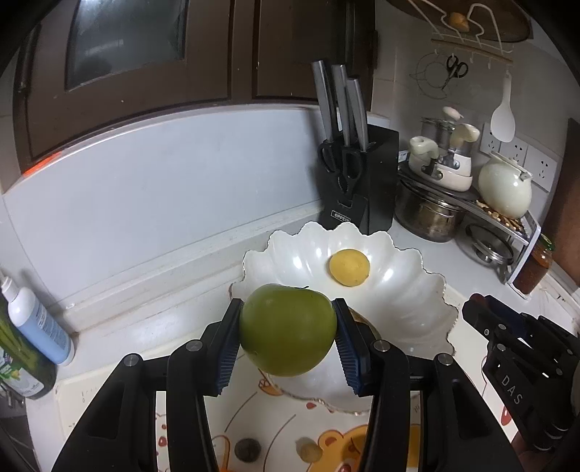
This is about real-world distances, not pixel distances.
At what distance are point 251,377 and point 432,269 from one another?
0.387 metres

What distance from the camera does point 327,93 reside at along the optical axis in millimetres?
255

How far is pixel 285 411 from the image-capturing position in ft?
0.638

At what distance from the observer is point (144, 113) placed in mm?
230

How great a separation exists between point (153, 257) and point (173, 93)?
0.817 feet

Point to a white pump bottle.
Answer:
(36,323)

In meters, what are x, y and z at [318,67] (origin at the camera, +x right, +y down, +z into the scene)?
(0.043, -0.242, 0.229)

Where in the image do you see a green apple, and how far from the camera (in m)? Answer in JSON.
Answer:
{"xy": [286, 329], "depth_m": 0.085}

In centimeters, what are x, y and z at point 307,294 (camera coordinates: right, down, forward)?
(0.9, 2.1, 9.8)

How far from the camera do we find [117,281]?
0.262m

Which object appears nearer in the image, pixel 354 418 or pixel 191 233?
pixel 354 418

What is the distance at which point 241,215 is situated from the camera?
36.0cm

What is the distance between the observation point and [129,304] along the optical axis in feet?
0.911

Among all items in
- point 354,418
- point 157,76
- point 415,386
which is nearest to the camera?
point 415,386

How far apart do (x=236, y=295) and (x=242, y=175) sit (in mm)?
180

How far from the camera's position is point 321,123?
1.162ft

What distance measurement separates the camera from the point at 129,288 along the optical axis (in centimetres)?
27.0

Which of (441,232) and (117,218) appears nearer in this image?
(117,218)

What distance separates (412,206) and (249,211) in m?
0.373
